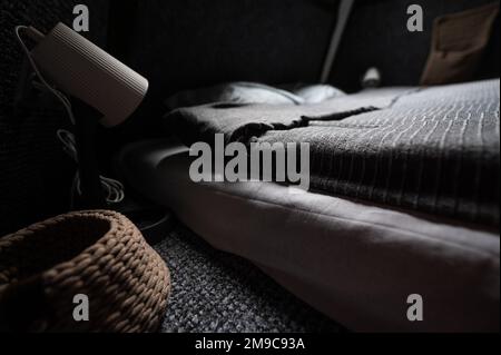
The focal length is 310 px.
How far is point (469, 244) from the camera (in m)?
0.42
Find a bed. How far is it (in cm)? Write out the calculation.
Pixel: (353, 207)
Edges: (123, 164), (497, 227)
Apparent size = sqrt((497 - 123)^2 + (227 - 164)^2) = 379 px
Actual size ≈ 67.4 cm
Depth = focal length * actual size / apparent size = 310 * 67.4 / 379 = 55.1 cm
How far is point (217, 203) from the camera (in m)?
0.75
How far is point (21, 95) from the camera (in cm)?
69.4
